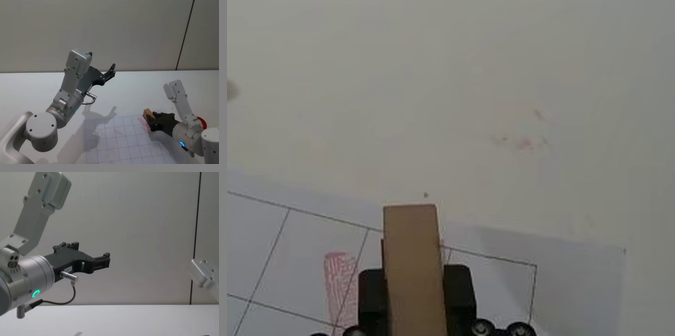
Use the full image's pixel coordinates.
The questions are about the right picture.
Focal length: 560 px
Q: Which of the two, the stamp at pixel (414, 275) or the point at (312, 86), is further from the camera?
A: point at (312, 86)
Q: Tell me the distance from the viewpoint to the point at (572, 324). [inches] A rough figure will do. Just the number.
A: 8
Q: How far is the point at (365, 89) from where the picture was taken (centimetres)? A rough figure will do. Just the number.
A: 24
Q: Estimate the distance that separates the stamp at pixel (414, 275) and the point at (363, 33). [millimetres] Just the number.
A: 132
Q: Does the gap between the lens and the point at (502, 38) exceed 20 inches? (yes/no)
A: no
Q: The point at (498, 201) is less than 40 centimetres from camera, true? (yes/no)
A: yes
